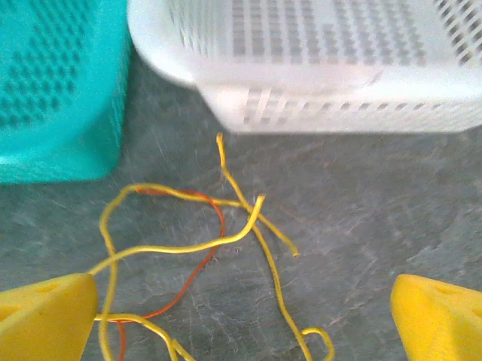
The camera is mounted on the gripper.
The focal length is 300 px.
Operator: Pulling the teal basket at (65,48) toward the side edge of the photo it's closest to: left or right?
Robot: left
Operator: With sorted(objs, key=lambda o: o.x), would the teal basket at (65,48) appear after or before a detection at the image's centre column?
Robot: before
